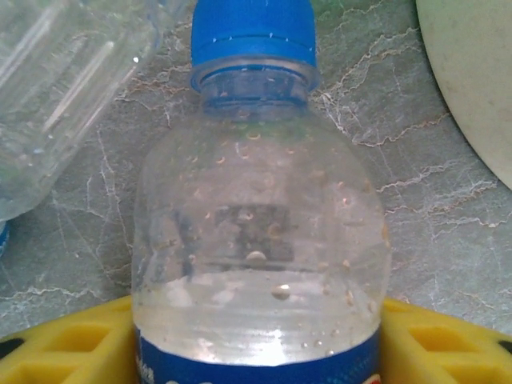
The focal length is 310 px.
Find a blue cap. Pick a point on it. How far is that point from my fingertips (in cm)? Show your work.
Where the fingertips would meet: pixel (260, 306), depth ≈ 9.3 cm
Blue cap: pixel (274, 28), depth ≈ 7.3 cm
Ahead = object depth - fingertip depth = 7.3 - 9.3 = -2.0 cm
Right of the fingertips ≈ 0.3 cm
Down from the fingertips ≈ -7.3 cm
Straight-line distance = √(ahead² + right² + down²) = √((-2.0)² + 0.3² + (-7.3)²) = 7.6 cm
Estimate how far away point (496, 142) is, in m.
0.107
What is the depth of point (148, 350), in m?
0.062
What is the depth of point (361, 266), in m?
0.066
